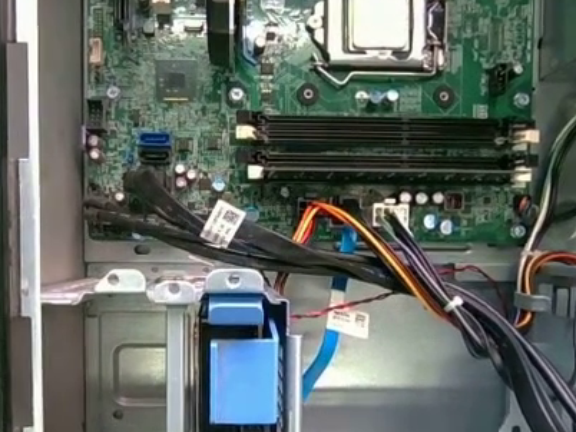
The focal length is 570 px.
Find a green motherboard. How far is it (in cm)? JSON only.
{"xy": [154, 80], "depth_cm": 30.4}
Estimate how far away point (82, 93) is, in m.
0.303
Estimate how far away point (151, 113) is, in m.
0.305
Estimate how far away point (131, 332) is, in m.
0.326
